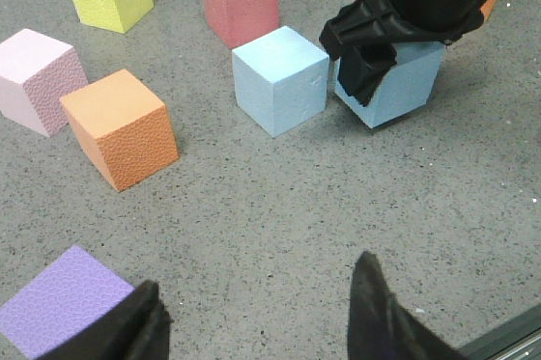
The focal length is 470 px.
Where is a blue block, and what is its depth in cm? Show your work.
Position in the image: (280, 69)
Edges: (260, 38), (304, 121)
Apparent size = sqrt((304 - 260)^2 + (121 - 38)^2) = 94 px
Actual size: about 8.0 cm
Distance from the camera = focal length * actual size / apparent size = 470 * 8.0 / 94 = 40.0 cm
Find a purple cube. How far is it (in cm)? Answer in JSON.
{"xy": [76, 289], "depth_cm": 26.6}
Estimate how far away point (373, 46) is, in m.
0.343
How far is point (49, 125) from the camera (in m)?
0.424
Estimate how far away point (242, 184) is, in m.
0.388
